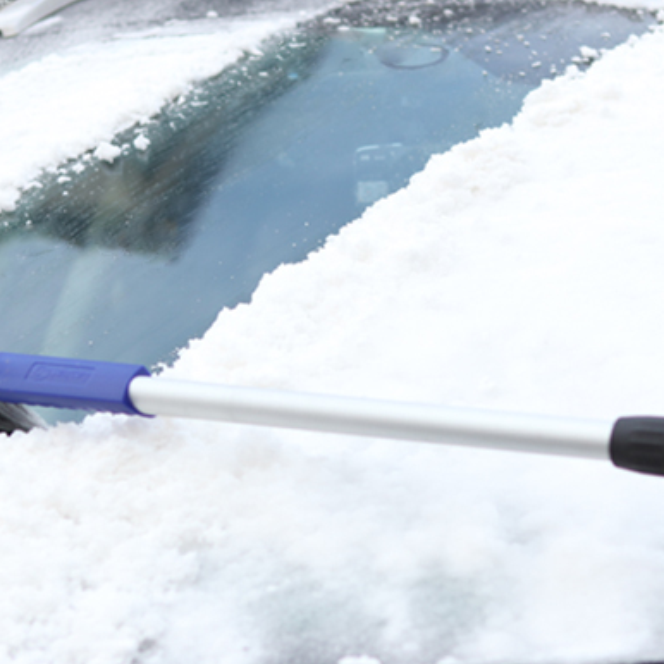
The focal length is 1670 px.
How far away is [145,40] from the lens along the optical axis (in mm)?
2085

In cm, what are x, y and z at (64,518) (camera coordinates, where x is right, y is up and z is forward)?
(-20, -14, 128)

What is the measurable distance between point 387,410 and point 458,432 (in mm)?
62

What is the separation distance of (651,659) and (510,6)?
3.52 ft

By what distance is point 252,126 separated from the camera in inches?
71.7

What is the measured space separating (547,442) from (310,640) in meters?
0.21

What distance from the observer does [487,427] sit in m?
1.19

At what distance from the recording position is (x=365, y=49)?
1.92m

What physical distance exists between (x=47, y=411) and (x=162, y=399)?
0.57ft

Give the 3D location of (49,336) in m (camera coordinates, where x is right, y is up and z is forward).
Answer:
(-0.27, 0.00, 1.60)

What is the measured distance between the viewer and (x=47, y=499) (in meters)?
1.31

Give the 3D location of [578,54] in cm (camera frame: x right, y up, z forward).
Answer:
(27, 30, 181)

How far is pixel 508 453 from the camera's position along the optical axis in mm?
1286

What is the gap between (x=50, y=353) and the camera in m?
1.57

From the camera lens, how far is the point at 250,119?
1835 mm

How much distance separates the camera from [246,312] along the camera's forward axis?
5.02 feet
